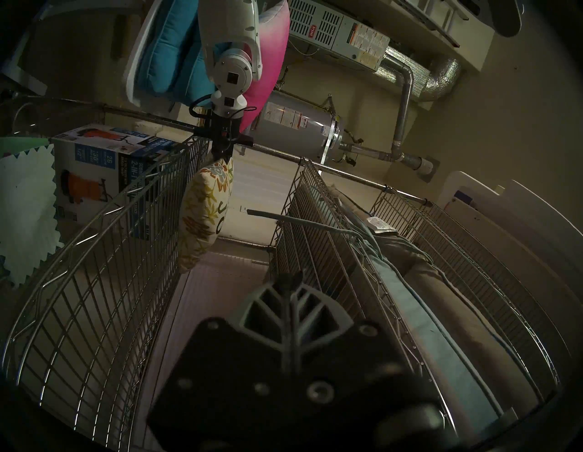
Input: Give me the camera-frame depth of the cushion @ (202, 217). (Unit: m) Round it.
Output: About 0.51 m from the camera.
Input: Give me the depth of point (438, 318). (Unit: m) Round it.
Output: About 0.34 m from the camera.
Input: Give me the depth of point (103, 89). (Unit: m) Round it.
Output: About 1.18 m from the camera.
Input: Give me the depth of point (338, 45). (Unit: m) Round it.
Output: About 1.78 m from the camera.
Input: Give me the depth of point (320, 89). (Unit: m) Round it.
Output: About 2.55 m from the camera.
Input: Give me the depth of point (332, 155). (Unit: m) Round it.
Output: About 2.49 m from the camera.
